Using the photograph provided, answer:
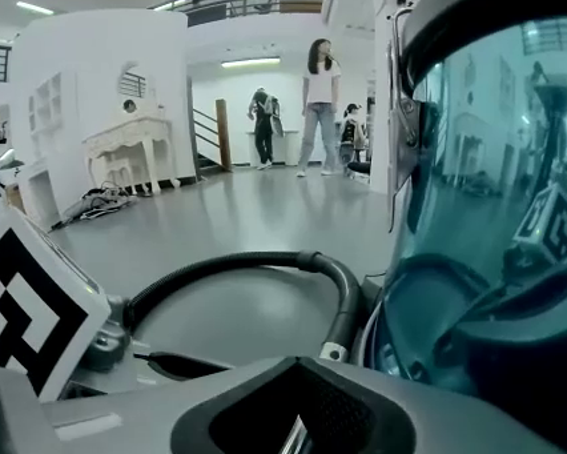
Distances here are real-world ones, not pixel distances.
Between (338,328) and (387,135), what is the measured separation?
4.225ft

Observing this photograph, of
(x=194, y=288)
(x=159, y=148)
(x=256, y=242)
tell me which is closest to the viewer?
(x=194, y=288)

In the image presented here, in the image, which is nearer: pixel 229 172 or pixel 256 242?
pixel 256 242

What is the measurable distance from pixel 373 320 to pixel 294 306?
0.191m

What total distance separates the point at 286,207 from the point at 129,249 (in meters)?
0.726

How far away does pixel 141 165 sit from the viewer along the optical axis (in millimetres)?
2007

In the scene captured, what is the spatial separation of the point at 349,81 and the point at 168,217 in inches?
196.03

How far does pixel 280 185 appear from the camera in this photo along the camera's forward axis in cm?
174.6

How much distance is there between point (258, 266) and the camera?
50.1 centimetres

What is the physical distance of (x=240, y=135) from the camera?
4491mm

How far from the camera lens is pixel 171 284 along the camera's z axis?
422 mm

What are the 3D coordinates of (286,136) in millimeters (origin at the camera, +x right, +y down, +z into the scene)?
(55, -1968, 4267)

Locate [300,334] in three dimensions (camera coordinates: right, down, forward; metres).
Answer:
(0.025, 0.173, 0.294)

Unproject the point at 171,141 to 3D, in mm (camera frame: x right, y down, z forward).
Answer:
(-1260, -979, 2093)

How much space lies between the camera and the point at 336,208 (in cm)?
97.6

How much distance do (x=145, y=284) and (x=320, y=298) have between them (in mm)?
434

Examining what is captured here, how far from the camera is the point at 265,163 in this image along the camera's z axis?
12.664 ft

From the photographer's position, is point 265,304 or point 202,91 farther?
point 202,91

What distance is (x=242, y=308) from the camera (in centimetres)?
36.5

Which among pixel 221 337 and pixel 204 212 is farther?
pixel 204 212

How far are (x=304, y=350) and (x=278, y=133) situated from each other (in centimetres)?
420.4

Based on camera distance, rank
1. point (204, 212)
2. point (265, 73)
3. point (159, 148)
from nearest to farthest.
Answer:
point (204, 212) < point (159, 148) < point (265, 73)

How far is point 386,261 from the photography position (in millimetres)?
476
